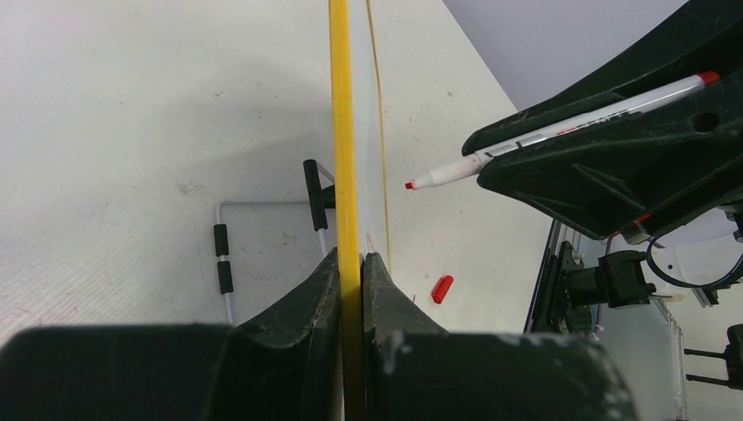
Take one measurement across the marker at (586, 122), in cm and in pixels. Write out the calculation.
True size ~ 13.3 cm
Opposite edges: (406, 188), (718, 74)
Size in pixels = sqrt((718 - 406)**2 + (188 - 74)**2) = 332 px
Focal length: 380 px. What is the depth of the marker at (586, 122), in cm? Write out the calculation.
Depth = focal length * true size / size in pixels = 380 * 13.3 / 332 = 15.2 cm
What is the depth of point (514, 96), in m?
0.79
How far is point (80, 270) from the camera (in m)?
0.25
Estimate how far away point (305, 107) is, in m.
0.42
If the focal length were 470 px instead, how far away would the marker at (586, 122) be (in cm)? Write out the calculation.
Depth = focal length * true size / size in pixels = 470 * 13.3 / 332 = 18.8 cm
